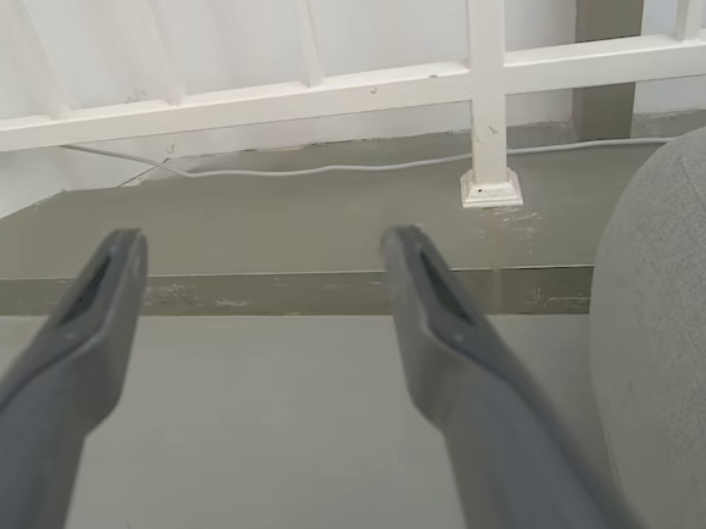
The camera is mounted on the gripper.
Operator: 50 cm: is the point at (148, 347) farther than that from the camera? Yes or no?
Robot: Yes.
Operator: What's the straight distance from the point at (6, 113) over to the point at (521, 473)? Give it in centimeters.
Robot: They're about 105.5 cm apart.
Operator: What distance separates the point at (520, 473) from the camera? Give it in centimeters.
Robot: About 7.3 cm.
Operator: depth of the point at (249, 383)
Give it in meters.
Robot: About 0.723 m from the camera.
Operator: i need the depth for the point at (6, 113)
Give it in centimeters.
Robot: Maybe 90.0 cm.
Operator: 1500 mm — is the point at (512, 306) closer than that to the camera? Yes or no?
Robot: Yes.
